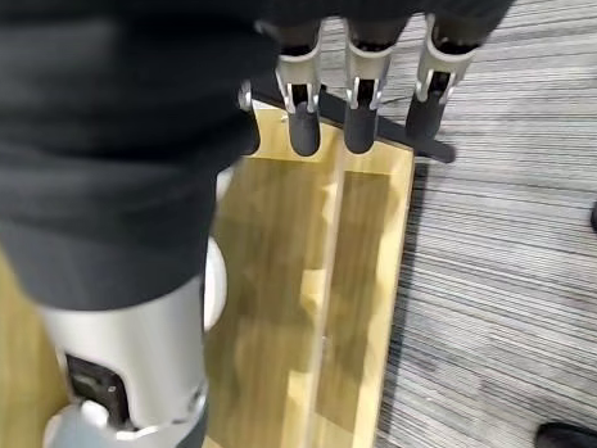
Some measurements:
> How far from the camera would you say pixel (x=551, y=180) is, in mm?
577
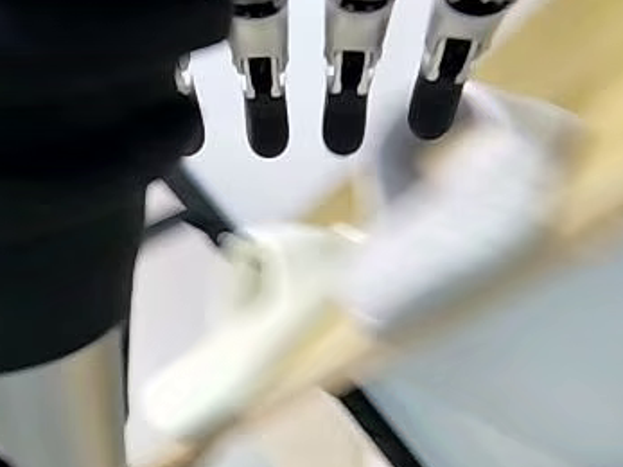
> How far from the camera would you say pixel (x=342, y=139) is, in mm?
167
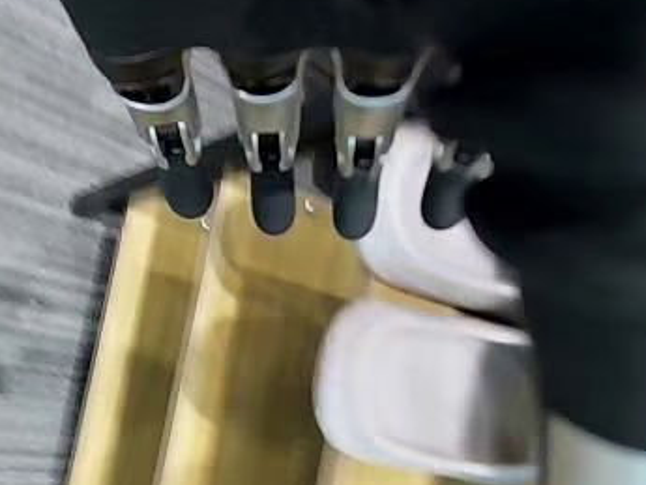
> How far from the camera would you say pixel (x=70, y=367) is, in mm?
686
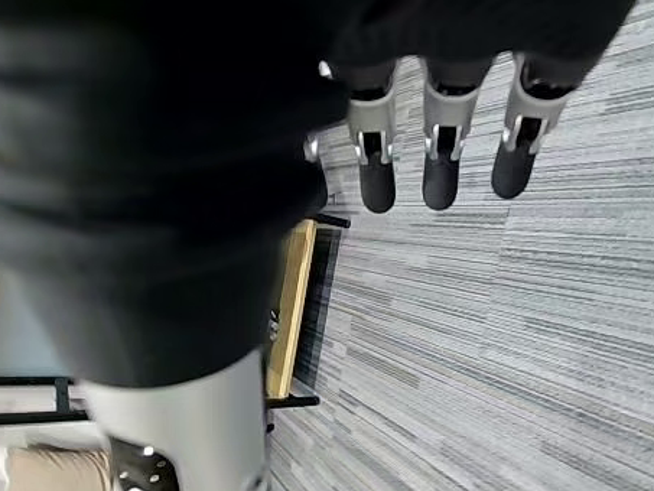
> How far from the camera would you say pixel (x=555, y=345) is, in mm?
700
